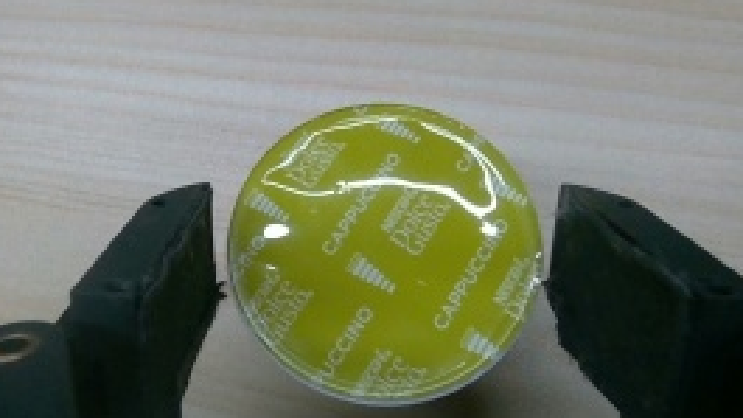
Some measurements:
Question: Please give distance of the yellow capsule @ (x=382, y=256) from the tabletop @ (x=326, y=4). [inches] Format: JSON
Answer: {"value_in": 4.1}

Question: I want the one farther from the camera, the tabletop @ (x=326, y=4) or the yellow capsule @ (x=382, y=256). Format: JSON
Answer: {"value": "tabletop"}

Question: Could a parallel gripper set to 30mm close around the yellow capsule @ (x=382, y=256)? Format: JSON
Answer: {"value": false}

